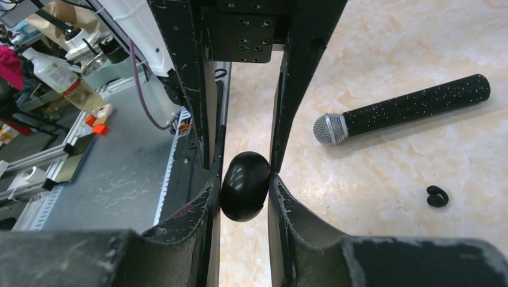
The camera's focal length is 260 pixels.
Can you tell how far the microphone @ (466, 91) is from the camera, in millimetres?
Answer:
About 341 mm.
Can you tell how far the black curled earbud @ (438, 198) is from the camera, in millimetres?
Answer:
About 303 mm.
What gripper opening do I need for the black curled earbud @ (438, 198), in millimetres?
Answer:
About 23 mm.
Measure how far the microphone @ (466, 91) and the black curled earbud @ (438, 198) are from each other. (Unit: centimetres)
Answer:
About 15.5 cm.
